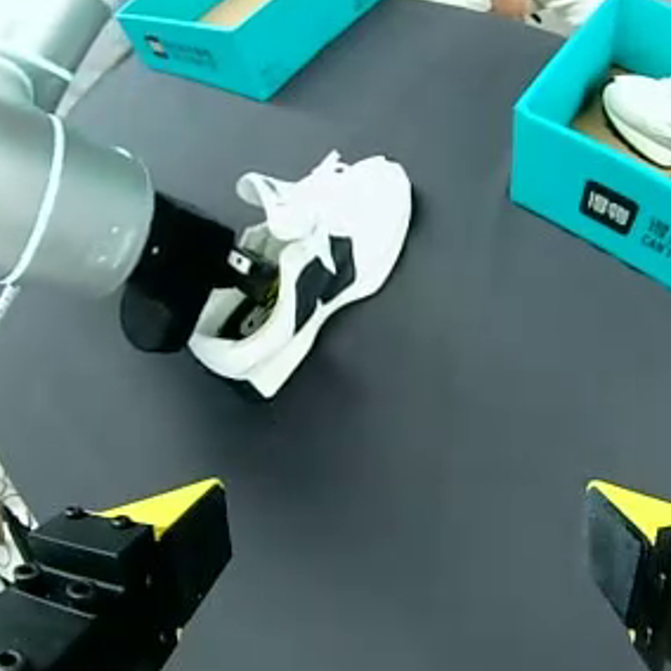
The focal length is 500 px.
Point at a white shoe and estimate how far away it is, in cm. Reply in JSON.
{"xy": [331, 235], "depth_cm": 47.0}
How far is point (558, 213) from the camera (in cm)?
50.1
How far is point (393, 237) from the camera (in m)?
0.512
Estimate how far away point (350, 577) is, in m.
0.408
